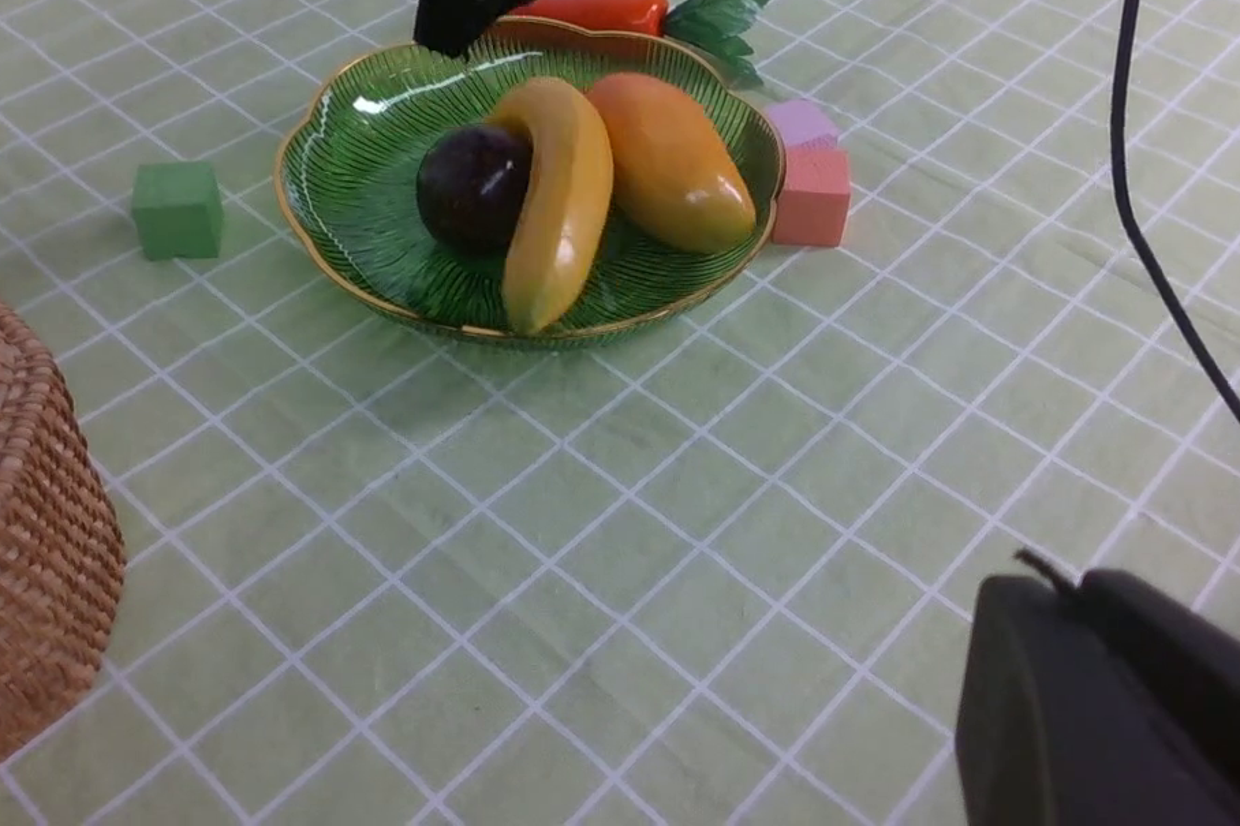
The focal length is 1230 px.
<question>To nest the green block @ (x=174, y=206) onto the carrot @ (x=623, y=8), which horizontal direction must the green block @ (x=174, y=206) move as the camera sees it: right or left?</question>
<answer>Right.</answer>
<question>Which direction should a lid resting on the green block @ (x=174, y=206) be shifted in the image to cover the fruit @ (x=684, y=200) instead, left or right?</question>
<answer>Right.</answer>
<question>To crop the fruit @ (x=684, y=200) out of the photo while keeping the carrot @ (x=623, y=8), which edge should you trim from: bottom or top?</question>
<answer>Bottom.</answer>
